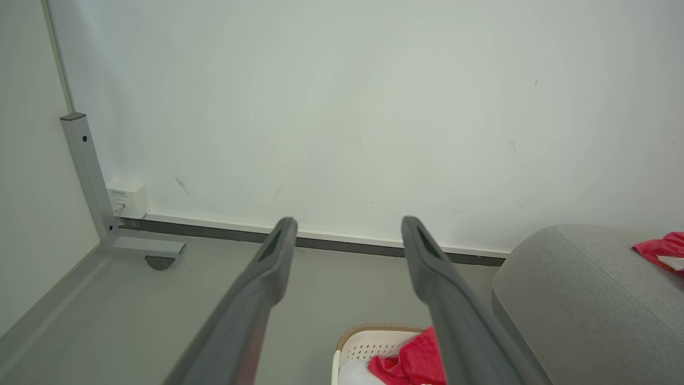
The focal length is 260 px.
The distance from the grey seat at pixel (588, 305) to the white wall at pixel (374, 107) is 23.2 inches.
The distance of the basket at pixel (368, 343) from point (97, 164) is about 26.8 inches.
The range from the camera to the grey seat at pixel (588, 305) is 17.6 inches.
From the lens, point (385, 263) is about 33.5 inches away.
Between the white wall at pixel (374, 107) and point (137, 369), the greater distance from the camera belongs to the white wall at pixel (374, 107).
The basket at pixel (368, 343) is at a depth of 19.3 inches.
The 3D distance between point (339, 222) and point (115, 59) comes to 26.8 inches.
